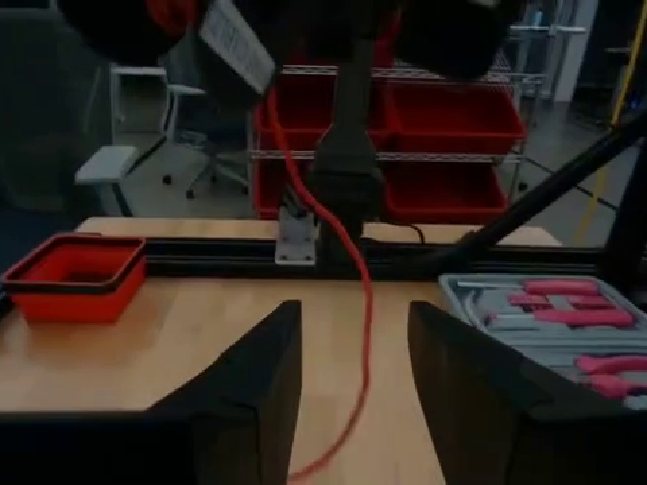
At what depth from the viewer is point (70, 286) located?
418 mm

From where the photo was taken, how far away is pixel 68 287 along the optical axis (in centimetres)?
41.8

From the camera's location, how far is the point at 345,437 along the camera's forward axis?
1.100ft

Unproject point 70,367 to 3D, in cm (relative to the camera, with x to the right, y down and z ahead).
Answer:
(-23.0, 11.3, 39.0)

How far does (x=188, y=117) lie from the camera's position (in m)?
2.873

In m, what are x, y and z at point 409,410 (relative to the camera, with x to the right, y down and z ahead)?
(0.071, 0.140, 0.363)

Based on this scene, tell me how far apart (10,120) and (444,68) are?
147.0 centimetres

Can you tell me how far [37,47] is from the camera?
3.919 feet

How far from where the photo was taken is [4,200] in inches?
52.65

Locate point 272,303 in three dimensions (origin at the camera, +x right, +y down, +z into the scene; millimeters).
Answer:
(-57, 70, 496)

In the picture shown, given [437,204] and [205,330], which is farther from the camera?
[437,204]

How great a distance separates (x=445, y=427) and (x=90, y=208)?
1.454m

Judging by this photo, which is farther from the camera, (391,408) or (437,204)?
(437,204)

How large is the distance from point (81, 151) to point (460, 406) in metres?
1.431

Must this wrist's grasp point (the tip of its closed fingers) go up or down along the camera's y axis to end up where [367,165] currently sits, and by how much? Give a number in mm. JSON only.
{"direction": "up", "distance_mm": 106}

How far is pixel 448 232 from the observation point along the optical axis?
26.78 inches

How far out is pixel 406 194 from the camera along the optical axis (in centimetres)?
208.2

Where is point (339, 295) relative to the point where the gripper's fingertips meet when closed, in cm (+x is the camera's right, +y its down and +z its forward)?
(1.0, 4.3, 40.7)

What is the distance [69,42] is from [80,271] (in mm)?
988

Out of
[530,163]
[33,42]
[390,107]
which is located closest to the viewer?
[33,42]

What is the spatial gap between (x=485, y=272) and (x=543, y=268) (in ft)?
0.272

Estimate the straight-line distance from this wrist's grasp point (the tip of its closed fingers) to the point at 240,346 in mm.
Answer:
39

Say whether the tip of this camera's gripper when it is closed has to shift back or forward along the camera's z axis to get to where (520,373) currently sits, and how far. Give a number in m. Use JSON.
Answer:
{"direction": "back", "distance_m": 0.041}

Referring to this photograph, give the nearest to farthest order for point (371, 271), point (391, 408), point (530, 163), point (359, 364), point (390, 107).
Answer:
point (391, 408), point (359, 364), point (371, 271), point (390, 107), point (530, 163)

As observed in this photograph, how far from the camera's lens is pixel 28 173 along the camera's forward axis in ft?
4.261

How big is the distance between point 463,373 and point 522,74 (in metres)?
2.080

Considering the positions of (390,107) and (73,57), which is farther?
(390,107)
